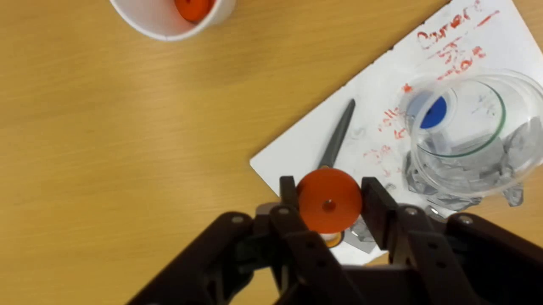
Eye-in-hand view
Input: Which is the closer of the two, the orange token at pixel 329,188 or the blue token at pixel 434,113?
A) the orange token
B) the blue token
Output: A
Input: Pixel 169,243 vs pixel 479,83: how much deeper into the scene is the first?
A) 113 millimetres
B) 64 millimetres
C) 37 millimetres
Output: A
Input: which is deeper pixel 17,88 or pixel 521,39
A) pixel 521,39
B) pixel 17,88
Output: B
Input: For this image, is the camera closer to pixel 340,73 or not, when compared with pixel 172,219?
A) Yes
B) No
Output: A
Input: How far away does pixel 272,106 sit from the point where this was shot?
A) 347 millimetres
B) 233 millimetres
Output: A
